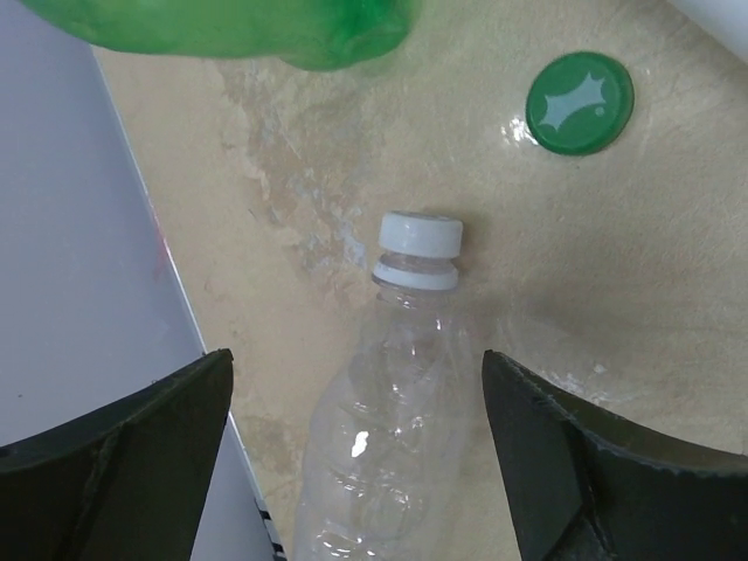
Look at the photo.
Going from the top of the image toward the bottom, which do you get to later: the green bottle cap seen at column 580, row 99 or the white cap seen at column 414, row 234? the white cap
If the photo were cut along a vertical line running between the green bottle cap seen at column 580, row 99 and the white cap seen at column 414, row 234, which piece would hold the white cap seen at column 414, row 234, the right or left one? left
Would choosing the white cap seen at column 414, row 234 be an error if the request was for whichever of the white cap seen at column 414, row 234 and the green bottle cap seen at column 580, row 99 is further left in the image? no
